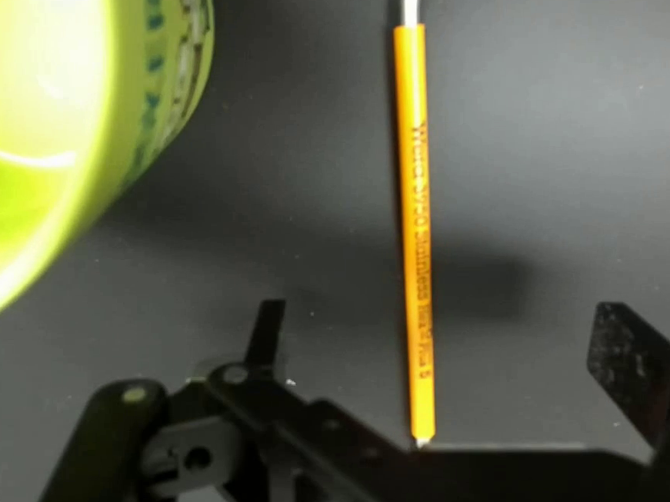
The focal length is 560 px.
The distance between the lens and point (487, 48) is 16 centimetres.
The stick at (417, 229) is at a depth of 17 centimetres.
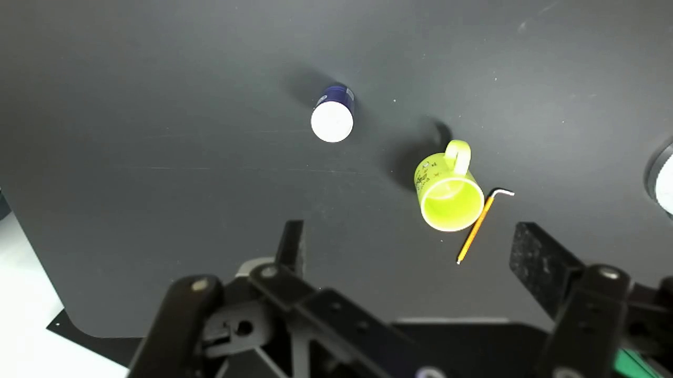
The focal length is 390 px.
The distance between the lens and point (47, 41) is 56 centimetres.
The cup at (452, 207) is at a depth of 59 centimetres.
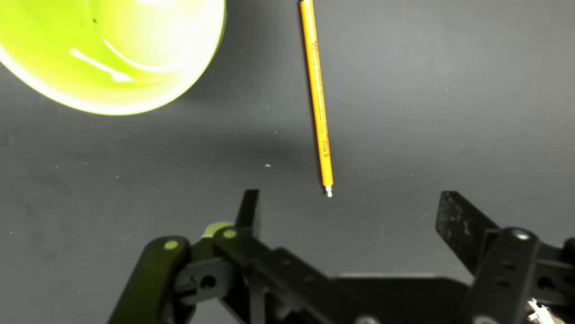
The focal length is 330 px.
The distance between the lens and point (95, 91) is 14 centimetres.
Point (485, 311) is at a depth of 7 centimetres.
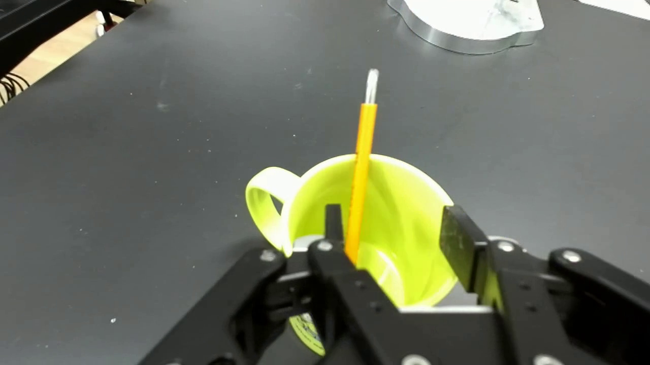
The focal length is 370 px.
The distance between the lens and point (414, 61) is 42 centimetres.
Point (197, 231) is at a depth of 27 centimetres.
